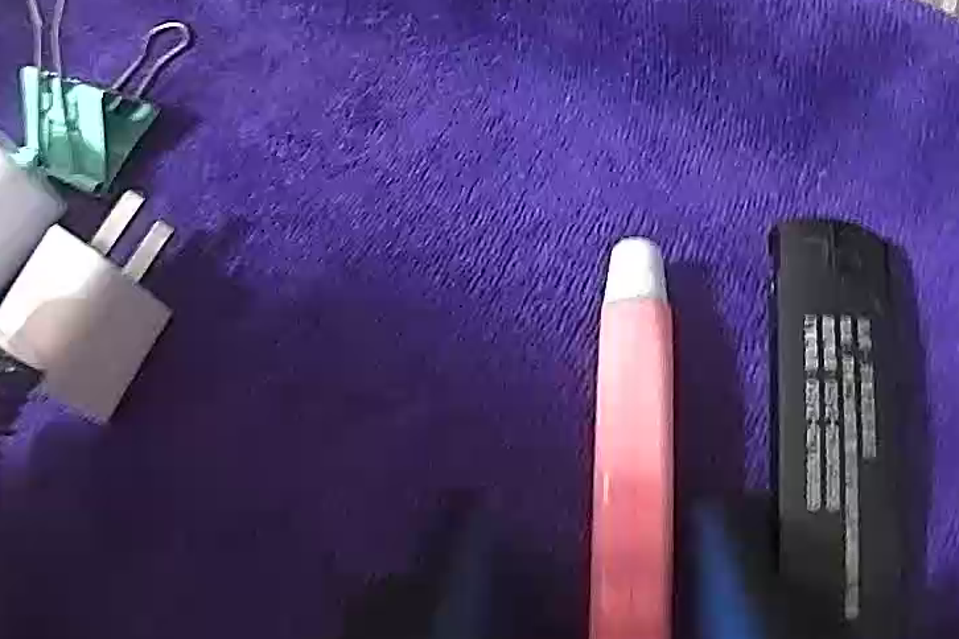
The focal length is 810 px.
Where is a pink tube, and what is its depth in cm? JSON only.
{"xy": [630, 508], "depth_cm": 11.6}
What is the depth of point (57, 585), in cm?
13.4
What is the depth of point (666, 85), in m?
0.151
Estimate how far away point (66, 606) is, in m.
0.132
